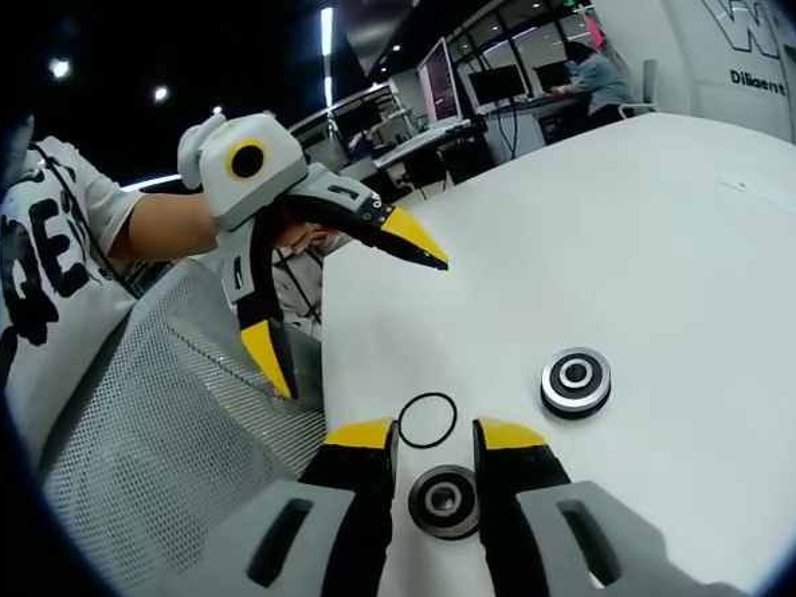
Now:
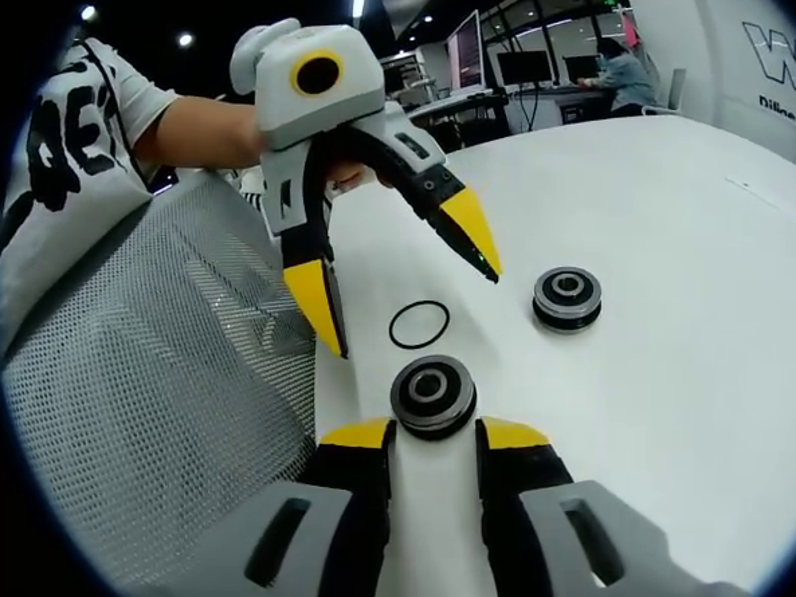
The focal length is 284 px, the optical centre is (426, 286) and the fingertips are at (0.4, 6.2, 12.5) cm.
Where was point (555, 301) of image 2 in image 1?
[565, 395]
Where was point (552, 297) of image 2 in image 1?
[562, 390]
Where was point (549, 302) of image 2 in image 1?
[558, 396]
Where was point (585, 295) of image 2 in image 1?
[595, 384]
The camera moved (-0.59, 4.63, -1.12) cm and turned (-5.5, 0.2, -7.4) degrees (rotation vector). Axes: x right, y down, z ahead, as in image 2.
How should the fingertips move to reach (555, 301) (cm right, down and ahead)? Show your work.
Match in image 1: (565, 395)
Lens distortion: too large to triangulate
Estimated depth ≈ 14.9 cm
Right of the camera ≈ 7.2 cm
Down from the camera ≈ 0.8 cm
Offset = (right, down, depth) − fingertips = (7.2, 0.8, 14.9) − (0.4, 6.2, 12.5) = (6.8, -5.4, 2.4) cm
Would the fingertips close on that exact spot? no
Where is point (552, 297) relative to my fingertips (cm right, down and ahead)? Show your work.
Match in image 1: (562, 390)
Lens distortion: too large to triangulate
Estimated depth ≈ 15.2 cm
Right of the camera ≈ 7.2 cm
Down from the camera ≈ 0.6 cm
Offset = (right, down, depth) − fingertips = (7.2, 0.6, 15.2) − (0.4, 6.2, 12.5) = (6.8, -5.6, 2.7) cm
Would the fingertips close on that exact spot? no
